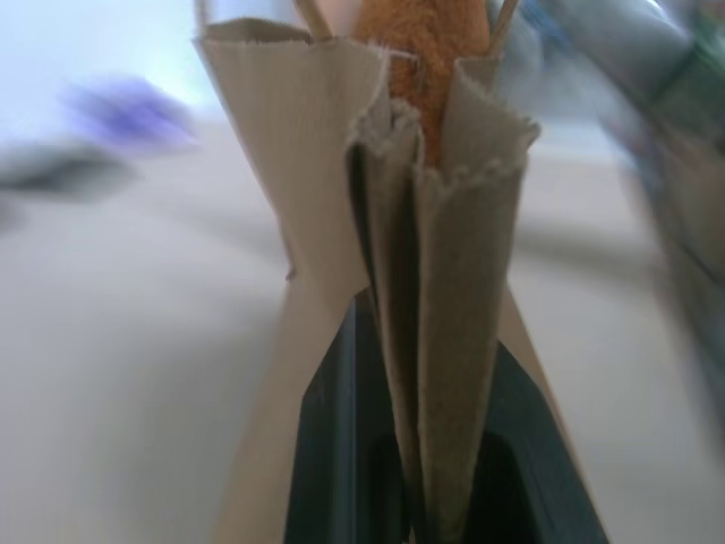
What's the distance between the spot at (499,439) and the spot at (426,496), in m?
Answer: Approximately 0.013 metres.
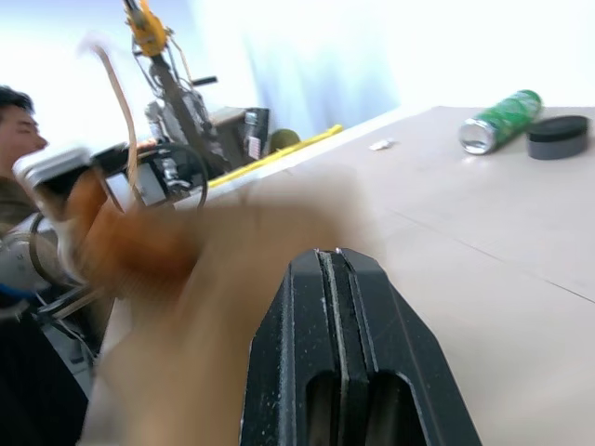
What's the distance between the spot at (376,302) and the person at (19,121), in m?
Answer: Approximately 1.121 metres.
